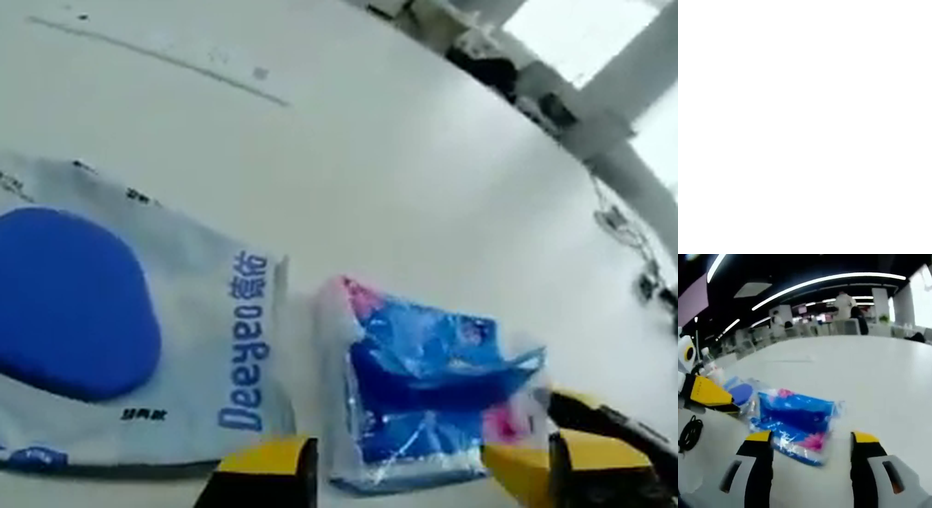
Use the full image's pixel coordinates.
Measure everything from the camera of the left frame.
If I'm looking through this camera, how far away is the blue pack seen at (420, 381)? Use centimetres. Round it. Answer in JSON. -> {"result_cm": 17}
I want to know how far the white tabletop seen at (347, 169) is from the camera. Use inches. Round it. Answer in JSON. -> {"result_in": 12}
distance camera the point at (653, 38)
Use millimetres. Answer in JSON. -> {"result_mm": 1811}
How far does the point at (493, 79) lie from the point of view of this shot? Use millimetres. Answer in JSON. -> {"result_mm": 2091}
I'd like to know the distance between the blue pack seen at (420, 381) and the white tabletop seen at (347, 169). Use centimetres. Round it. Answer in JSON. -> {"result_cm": 19}
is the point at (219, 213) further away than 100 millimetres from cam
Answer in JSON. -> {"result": true}
